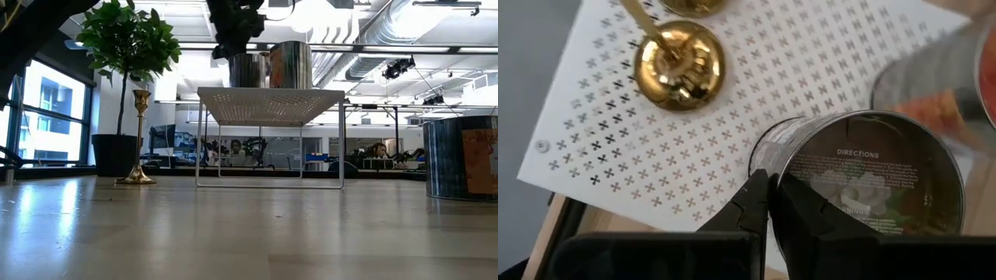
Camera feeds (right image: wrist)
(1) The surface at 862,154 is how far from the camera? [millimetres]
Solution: Around 113 millimetres
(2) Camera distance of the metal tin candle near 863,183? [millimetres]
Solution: Around 114 millimetres
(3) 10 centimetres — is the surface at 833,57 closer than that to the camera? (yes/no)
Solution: No
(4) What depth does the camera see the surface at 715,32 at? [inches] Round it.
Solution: Around 7 inches
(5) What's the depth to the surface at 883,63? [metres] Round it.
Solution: Around 0.19 metres
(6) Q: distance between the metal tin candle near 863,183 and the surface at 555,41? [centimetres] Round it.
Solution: Around 153 centimetres
